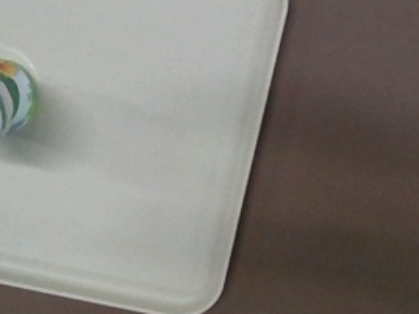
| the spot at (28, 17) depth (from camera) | 0.403 m |
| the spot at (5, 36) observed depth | 0.408 m |
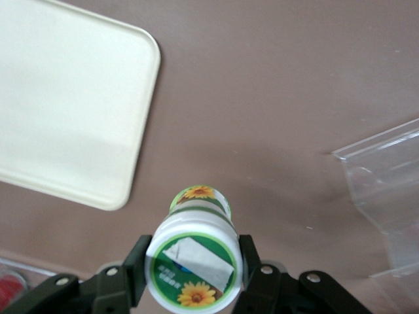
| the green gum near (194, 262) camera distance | 0.132 m |
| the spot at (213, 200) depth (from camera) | 0.181 m |
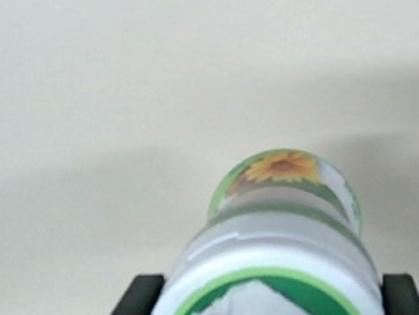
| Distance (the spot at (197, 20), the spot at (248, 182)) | 0.133 m |
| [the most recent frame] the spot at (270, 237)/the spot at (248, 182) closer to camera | The spot at (270, 237) |
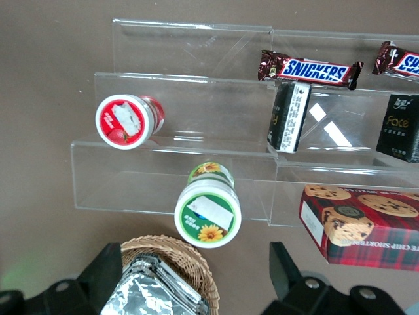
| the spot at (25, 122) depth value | 0.425 m |
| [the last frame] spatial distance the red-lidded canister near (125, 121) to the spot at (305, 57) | 0.296 m |
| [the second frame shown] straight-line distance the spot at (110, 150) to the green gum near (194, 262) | 0.289 m |
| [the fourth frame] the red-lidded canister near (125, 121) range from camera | 0.249 m |
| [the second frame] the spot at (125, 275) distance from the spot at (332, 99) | 0.344 m |
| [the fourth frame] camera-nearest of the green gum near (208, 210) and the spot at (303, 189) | The green gum near (208, 210) |
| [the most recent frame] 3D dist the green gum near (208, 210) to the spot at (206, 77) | 0.261 m |
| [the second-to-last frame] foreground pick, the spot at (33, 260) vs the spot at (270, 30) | The spot at (270, 30) |
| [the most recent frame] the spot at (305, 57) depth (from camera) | 0.391 m |
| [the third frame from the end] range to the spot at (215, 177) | 0.385 m |
